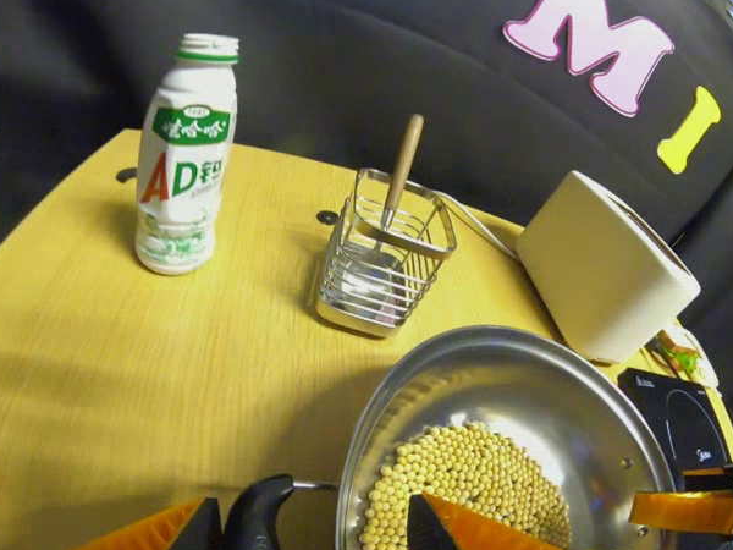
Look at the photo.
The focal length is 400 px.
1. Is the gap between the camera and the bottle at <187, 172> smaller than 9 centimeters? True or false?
False
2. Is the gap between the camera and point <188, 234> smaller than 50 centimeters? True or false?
True
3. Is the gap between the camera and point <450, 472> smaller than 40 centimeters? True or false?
True
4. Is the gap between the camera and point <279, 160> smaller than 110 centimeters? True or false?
True
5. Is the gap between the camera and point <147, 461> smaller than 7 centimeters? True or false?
False
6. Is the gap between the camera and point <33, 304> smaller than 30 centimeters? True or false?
True
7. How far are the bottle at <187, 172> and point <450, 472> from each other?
27.5 centimeters
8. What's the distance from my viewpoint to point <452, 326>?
35.4 centimeters
